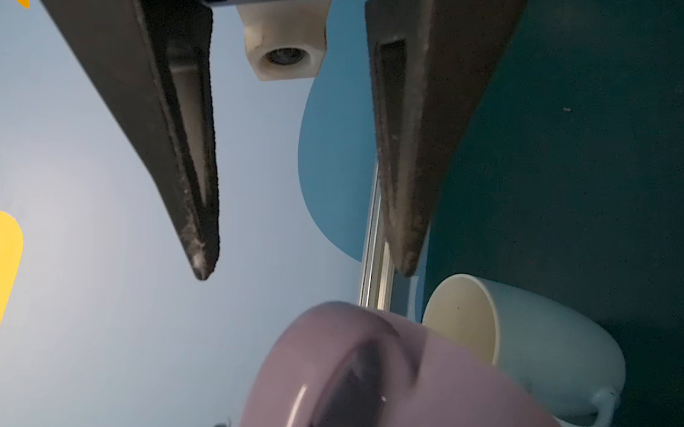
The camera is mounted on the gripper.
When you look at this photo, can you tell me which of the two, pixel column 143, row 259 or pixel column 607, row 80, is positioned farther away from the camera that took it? pixel column 143, row 259
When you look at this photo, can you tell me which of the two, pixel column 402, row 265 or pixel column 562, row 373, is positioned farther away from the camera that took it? pixel column 562, row 373
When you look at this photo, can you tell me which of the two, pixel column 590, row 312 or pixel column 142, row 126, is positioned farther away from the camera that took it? pixel column 590, row 312
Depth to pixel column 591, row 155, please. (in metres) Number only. 0.374
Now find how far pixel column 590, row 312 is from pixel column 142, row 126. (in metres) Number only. 0.354
